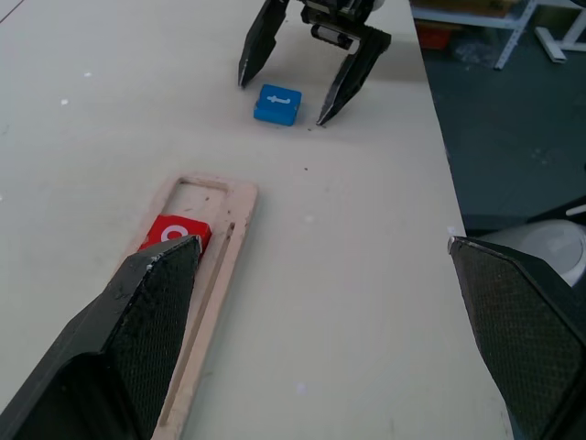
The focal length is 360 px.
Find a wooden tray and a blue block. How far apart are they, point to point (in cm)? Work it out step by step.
Wooden tray: at (221, 202), depth ≈ 22.5 cm
Blue block: at (277, 105), depth ≈ 26.5 cm
Gap across the image ≈ 8.0 cm
Depth gap = 26.5 - 22.5 = 4.0 cm
Distance = √(gap across the image² + depth gap²) = √(8.0² + 4.0²) = 8.9 cm
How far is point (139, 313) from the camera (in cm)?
6.7
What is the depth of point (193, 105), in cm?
27.5
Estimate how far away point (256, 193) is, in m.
0.23
